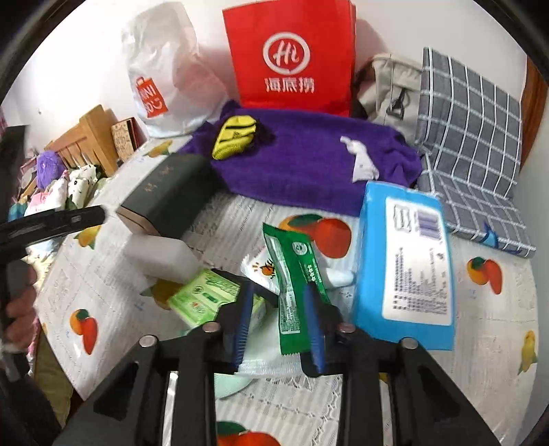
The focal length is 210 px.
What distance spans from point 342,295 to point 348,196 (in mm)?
109

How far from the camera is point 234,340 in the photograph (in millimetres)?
72

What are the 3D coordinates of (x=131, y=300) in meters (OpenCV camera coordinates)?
(-0.177, 0.081, 0.200)

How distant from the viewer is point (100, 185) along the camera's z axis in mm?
774

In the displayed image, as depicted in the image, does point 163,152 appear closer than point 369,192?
No

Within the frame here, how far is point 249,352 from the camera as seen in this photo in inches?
5.69

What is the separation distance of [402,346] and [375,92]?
40.8 cm

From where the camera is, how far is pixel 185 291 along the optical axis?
16.5 cm

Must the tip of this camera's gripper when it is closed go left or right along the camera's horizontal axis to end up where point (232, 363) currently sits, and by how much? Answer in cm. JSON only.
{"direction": "left", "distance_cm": 1.8}

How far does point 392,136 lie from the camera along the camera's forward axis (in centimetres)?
27.7

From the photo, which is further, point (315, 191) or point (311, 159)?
point (311, 159)

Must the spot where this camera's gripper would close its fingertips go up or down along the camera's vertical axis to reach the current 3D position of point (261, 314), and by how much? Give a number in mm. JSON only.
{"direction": "down", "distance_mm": 27}

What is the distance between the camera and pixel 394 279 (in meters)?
0.14

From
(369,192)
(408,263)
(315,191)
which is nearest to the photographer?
(408,263)

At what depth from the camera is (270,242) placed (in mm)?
196

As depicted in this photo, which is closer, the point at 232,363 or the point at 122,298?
the point at 232,363

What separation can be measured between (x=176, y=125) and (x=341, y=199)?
387 millimetres

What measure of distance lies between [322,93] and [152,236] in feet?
1.17

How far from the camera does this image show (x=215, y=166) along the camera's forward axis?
0.26 meters

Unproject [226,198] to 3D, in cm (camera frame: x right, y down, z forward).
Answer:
(-7.1, -4.9, 28.2)

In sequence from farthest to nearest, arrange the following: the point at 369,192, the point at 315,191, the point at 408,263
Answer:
the point at 315,191, the point at 369,192, the point at 408,263

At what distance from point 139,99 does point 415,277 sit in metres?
0.58

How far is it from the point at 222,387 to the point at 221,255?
0.14 meters

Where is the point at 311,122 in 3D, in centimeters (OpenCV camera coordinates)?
(6.1, -20.7, 35.6)

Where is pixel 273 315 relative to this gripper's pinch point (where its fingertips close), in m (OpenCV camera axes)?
(-0.005, 0.030, 0.034)

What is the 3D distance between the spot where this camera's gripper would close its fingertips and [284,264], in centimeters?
5.1

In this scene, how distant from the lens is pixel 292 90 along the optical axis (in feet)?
1.08
